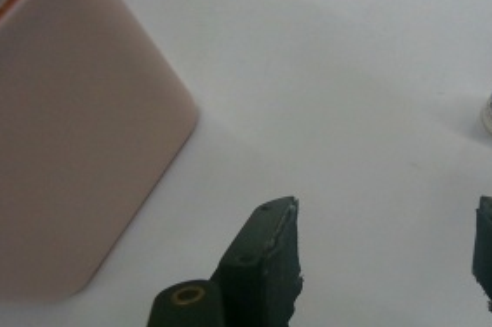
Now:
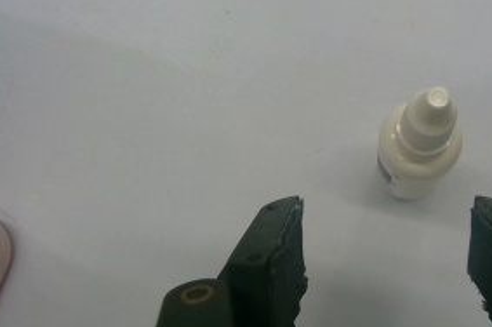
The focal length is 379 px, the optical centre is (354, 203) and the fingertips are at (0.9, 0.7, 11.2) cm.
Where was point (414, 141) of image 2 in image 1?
out of view
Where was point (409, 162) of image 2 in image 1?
out of view
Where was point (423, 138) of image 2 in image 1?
out of view
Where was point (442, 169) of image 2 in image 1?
out of view
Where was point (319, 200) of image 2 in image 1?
[431, 132]
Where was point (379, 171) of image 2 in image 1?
[491, 106]
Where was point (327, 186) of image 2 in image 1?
[442, 122]
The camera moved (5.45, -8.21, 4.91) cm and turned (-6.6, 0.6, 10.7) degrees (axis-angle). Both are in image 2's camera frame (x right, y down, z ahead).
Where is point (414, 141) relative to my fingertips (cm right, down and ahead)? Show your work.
In image 1: out of view, so can't triangulate
Estimated depth ~ 12.2 cm
Right of the camera = (x - centre x) * depth / focal length = (414 - 354) * 12.2 / 379 = 1.9 cm
Down from the camera = (y - centre y) * depth / focal length = (141 - 203) * 12.2 / 379 = -2.0 cm
Offset = (right, down, depth) - fingertips = (1.9, -2.0, 12.2) - (0.9, 0.7, 11.2) = (1.0, -2.7, 1.0) cm
Would the fingertips close on that exact spot? no
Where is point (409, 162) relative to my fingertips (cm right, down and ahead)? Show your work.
In image 1: out of view, so can't triangulate
Estimated depth ~ 13.5 cm
Right of the camera = (x - centre x) * depth / focal length = (409 - 354) * 13.5 / 379 = 2.0 cm
Down from the camera = (y - centre y) * depth / focal length = (162 - 203) * 13.5 / 379 = -1.5 cm
Offset = (right, down, depth) - fingertips = (2.0, -1.5, 13.5) - (0.9, 0.7, 11.2) = (1.1, -2.2, 2.3) cm
Would the fingertips close on that exact spot? no
